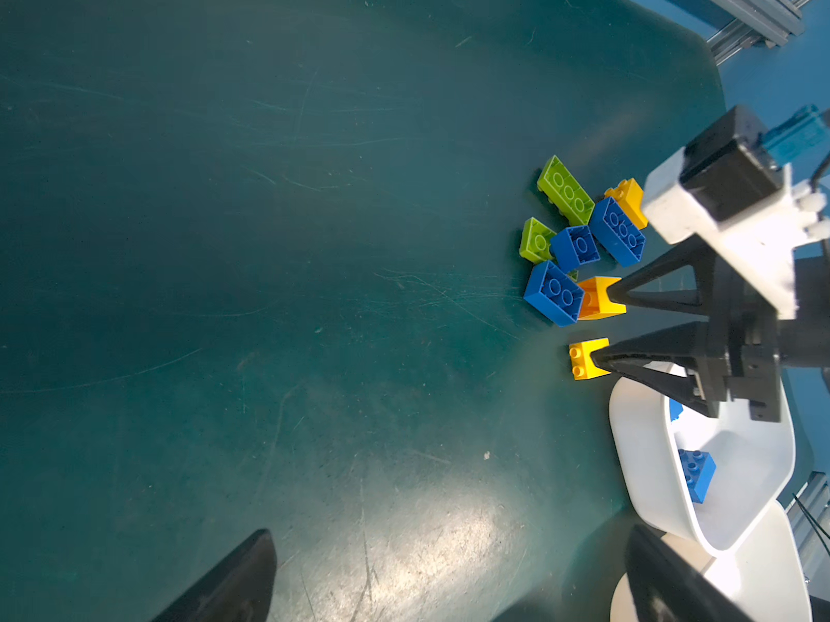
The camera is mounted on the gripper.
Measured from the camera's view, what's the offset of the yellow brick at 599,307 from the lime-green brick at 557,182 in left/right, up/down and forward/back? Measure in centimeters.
right by 2.8 cm, down by 11.2 cm, back by 2.5 cm

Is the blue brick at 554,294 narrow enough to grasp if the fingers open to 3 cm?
no

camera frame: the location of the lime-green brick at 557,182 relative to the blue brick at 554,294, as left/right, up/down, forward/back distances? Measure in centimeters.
right by 1.4 cm, up by 10.3 cm, forward by 3.7 cm

